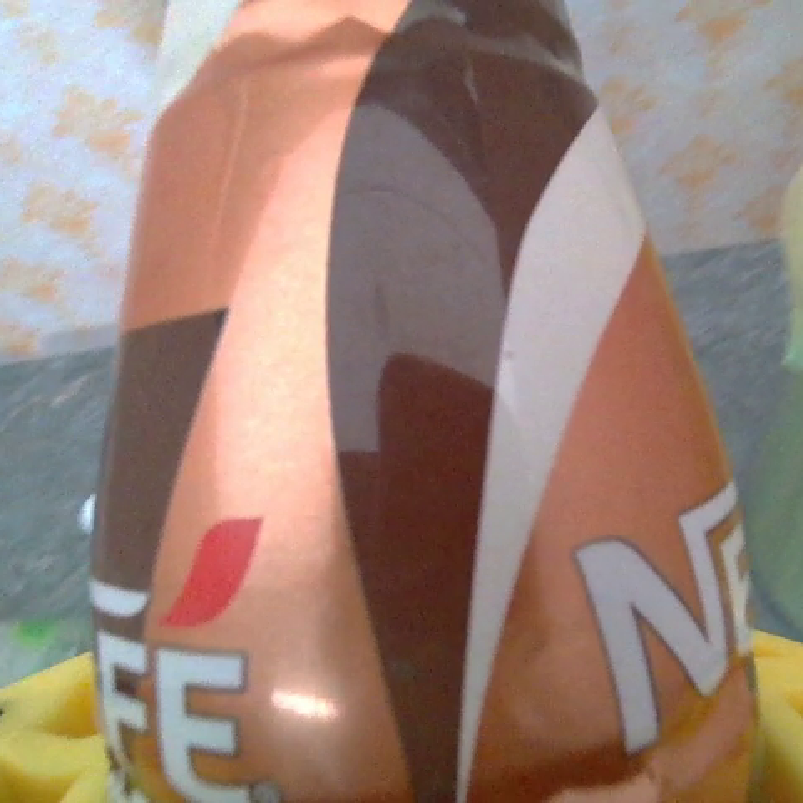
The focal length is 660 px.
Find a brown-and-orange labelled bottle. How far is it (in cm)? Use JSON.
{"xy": [420, 556], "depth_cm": 4.7}
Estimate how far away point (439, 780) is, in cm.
4.6
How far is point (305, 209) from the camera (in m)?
0.049
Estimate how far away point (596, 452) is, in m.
0.051
